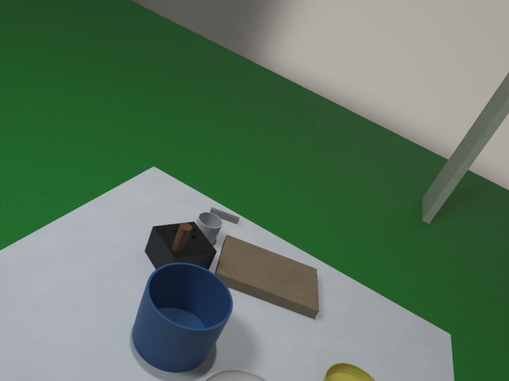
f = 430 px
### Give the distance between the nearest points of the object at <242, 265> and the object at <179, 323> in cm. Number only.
9.7

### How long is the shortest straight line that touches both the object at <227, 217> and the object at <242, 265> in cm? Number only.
8.9

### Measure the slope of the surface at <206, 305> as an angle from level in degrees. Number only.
88

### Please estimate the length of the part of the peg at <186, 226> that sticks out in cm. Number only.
5.3

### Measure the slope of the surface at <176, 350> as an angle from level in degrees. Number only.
88

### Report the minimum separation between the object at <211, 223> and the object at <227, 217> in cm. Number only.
7.2

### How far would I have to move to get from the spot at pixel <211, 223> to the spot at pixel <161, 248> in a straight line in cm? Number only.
18.1

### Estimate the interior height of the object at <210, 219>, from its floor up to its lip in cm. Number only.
4.3

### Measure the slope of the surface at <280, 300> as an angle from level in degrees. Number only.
89

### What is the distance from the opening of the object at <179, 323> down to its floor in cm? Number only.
9.5

